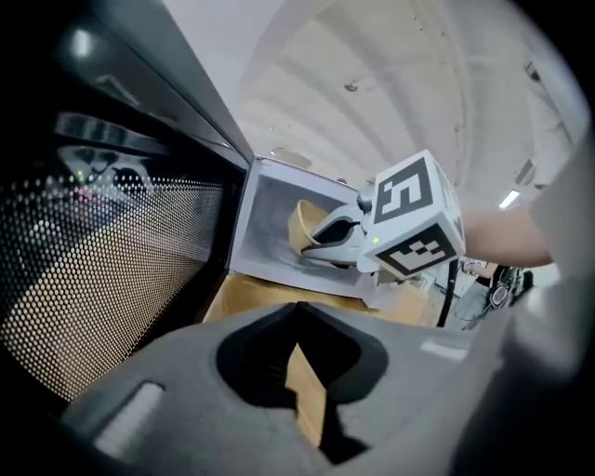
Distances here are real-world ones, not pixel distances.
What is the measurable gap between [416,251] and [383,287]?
0.985ft

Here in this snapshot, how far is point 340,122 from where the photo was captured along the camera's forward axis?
3.291m

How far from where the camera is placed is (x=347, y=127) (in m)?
3.435

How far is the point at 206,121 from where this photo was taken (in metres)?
0.064

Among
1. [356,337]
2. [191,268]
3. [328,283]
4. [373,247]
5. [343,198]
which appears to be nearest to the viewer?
[356,337]

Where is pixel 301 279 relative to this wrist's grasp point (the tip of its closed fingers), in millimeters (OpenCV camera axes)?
(2, 50, 198)

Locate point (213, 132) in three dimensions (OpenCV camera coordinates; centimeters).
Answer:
(-5.8, -7.0, 7.6)

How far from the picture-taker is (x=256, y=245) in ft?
0.916

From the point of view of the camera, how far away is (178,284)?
0.112m

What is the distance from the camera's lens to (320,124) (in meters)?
3.601

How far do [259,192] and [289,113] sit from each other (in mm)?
4724

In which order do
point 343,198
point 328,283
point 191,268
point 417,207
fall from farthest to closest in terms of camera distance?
1. point 328,283
2. point 343,198
3. point 191,268
4. point 417,207

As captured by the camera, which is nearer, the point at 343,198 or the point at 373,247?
the point at 373,247

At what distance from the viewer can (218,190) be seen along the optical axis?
6.18 inches

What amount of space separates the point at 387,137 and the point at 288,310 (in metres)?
4.933

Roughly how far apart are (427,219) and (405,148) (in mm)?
5191

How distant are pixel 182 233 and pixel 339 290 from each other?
330mm

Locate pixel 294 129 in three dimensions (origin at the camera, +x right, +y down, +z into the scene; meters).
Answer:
(-0.096, -3.576, 4.182)

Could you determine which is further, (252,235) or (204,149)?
(252,235)

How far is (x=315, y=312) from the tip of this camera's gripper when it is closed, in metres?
0.022

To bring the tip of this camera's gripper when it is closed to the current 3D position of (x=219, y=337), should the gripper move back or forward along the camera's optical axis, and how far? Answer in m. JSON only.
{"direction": "back", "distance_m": 0.061}

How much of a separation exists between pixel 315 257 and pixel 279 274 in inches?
5.35

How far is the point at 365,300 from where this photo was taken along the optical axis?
1.089 feet

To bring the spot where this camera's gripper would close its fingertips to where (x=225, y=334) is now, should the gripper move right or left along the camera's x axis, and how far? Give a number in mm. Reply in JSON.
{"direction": "left", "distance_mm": 41}

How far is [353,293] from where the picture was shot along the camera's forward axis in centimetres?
32.7

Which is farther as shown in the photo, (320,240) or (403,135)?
(403,135)

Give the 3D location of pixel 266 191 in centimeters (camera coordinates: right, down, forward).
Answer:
(-5.7, -7.9, 25.1)
